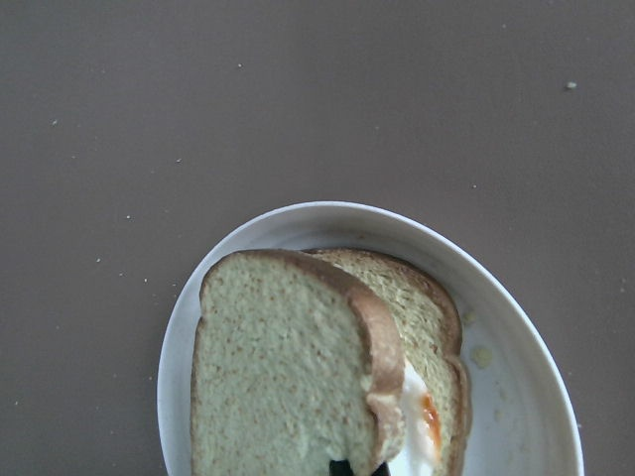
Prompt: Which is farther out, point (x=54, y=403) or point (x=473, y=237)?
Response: point (x=54, y=403)

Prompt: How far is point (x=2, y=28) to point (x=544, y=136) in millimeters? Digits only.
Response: 426

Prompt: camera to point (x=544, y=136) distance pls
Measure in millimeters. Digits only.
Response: 187

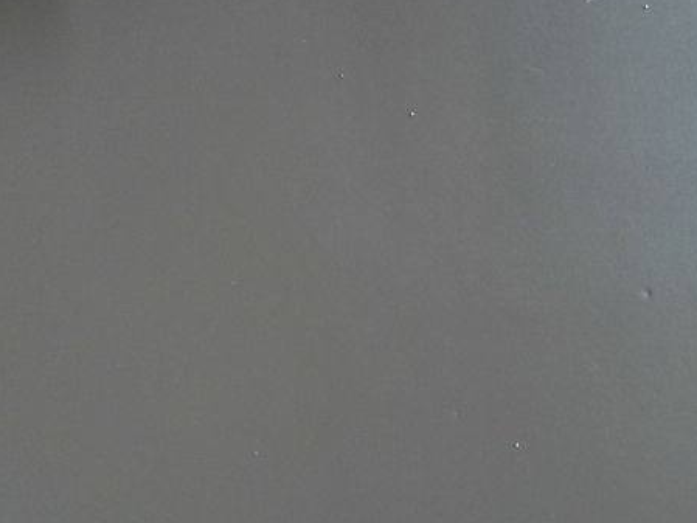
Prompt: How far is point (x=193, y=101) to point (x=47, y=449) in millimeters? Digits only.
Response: 180

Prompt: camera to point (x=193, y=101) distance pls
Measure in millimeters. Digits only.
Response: 364

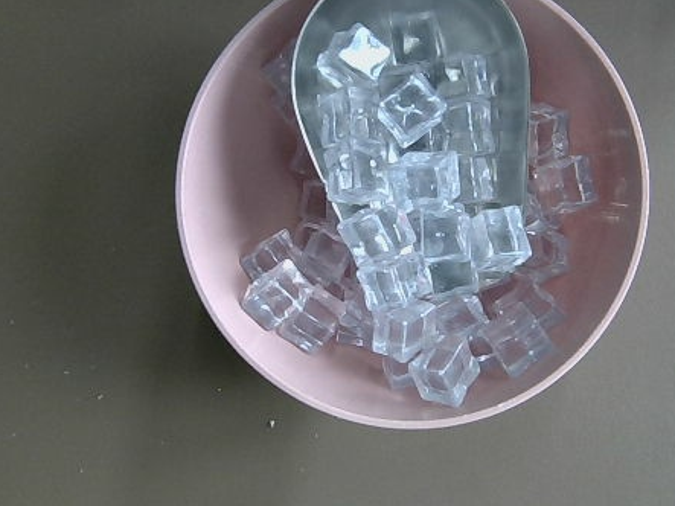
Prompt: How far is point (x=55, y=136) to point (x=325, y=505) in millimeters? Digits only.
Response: 257

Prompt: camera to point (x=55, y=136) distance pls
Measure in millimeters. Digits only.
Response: 411

